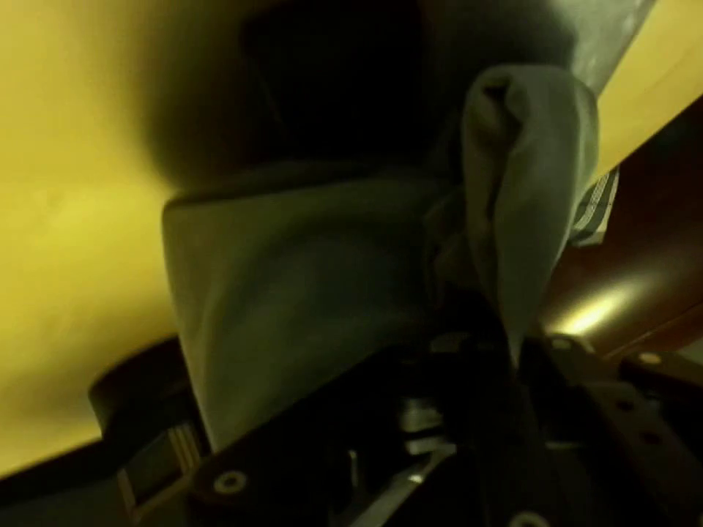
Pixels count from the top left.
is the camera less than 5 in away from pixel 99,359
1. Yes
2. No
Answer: 2
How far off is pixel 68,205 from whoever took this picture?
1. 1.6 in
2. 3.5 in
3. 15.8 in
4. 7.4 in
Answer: 4
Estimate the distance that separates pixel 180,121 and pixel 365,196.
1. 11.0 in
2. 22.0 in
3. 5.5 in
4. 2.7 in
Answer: 4
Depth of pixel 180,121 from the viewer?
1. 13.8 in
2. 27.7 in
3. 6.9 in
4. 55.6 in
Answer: 3
